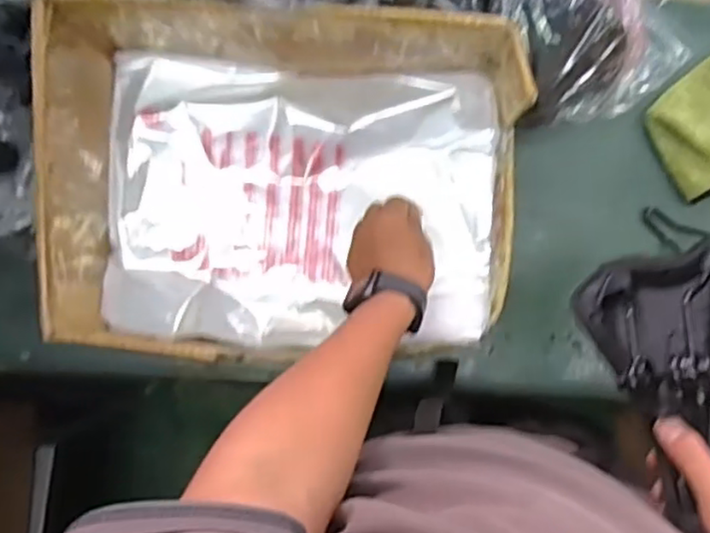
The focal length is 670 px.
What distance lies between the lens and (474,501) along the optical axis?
0.391m

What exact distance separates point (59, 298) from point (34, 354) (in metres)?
0.258

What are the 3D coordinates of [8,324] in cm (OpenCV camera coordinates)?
(-37.2, 6.7, 79.5)

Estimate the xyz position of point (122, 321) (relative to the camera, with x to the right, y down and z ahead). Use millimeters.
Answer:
(-228, 58, 712)

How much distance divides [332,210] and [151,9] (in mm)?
257

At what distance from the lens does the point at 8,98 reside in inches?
27.36

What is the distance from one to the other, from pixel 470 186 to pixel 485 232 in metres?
0.054

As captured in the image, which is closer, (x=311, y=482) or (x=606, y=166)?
(x=311, y=482)

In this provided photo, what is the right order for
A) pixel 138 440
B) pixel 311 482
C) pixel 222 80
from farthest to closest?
pixel 138 440 > pixel 222 80 > pixel 311 482

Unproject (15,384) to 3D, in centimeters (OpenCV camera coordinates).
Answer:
(-49.0, 17.9, 106.1)

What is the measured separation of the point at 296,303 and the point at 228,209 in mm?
124

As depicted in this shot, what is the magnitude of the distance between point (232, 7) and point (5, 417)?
73.5cm

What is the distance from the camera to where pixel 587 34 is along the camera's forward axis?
727 mm

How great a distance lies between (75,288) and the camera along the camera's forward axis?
0.631 m

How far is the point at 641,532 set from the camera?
35.5cm

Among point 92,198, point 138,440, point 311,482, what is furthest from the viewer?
point 138,440

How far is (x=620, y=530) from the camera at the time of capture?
0.350 meters

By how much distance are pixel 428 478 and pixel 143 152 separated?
47.3cm

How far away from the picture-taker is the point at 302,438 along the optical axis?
1.473ft

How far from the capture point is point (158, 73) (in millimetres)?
748

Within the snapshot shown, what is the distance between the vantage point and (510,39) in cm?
58.7

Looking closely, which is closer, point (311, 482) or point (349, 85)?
point (311, 482)
